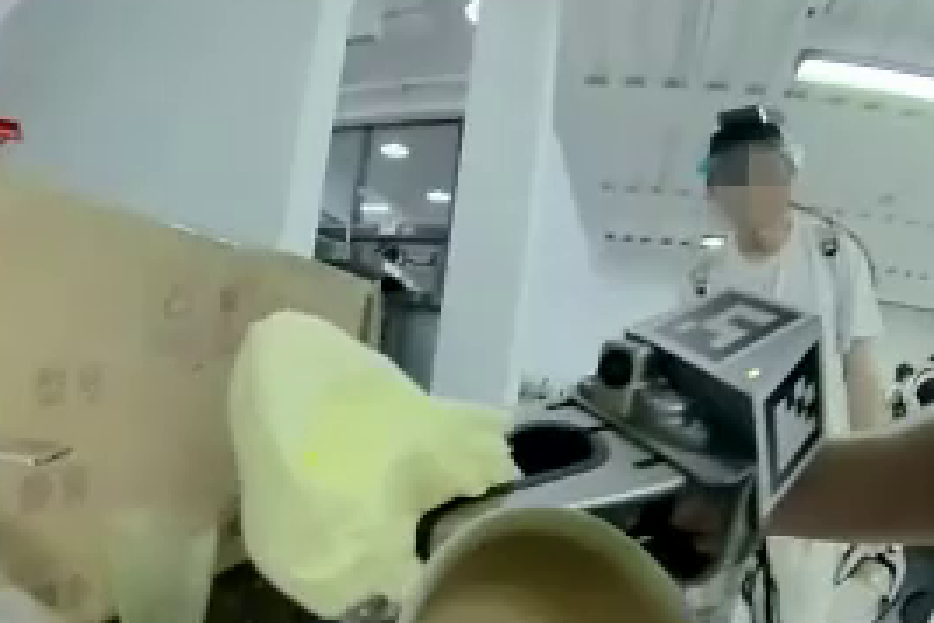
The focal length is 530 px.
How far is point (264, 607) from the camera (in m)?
0.45
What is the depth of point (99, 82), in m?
1.02
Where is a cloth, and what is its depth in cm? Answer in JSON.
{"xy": [344, 449], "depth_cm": 14.1}
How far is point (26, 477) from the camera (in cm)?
31.2
